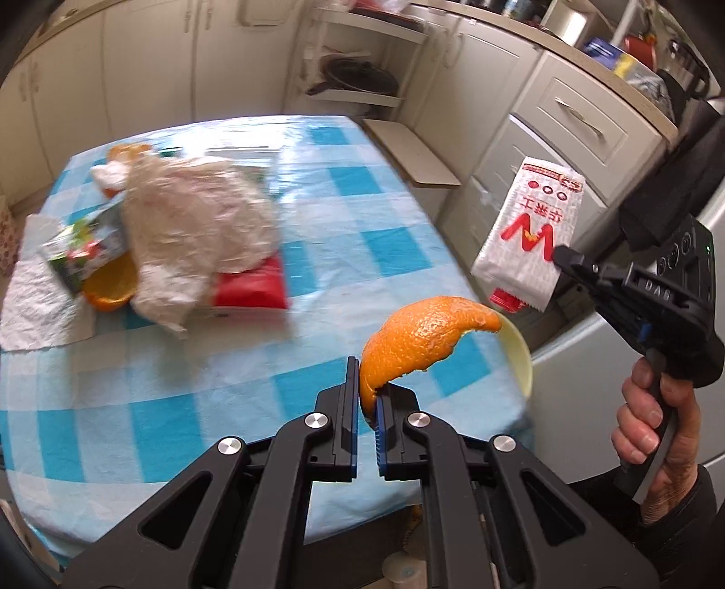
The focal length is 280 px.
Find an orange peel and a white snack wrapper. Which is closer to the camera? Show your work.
Orange peel: at (421, 332), depth ≈ 9.7 cm
White snack wrapper: at (528, 235), depth ≈ 19.1 cm
Comparison: 9.7 < 19.1
Closer: orange peel
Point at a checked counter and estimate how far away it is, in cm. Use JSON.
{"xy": [190, 407], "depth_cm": 14.7}
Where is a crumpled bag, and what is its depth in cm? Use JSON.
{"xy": [195, 235], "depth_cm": 16.6}
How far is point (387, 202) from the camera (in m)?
0.30
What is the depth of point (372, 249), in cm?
26.0
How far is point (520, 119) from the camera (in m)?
0.50
